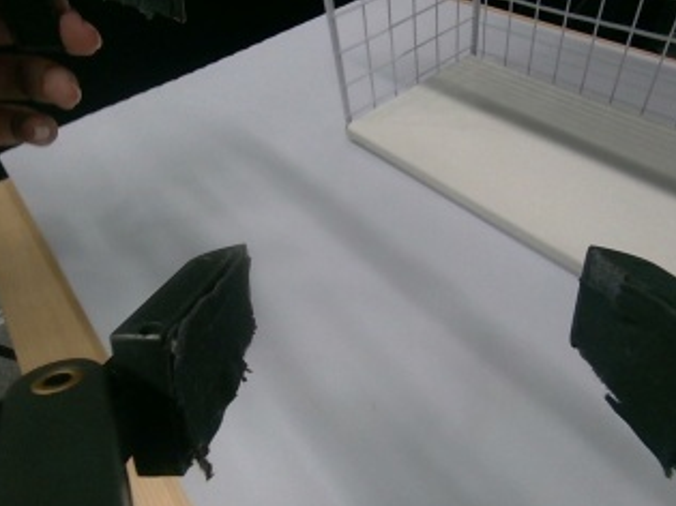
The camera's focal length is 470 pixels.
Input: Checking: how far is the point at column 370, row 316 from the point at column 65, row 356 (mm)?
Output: About 184 mm.
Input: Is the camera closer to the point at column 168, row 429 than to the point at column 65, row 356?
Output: yes
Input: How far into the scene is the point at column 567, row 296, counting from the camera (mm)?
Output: I'd estimate 254 mm.
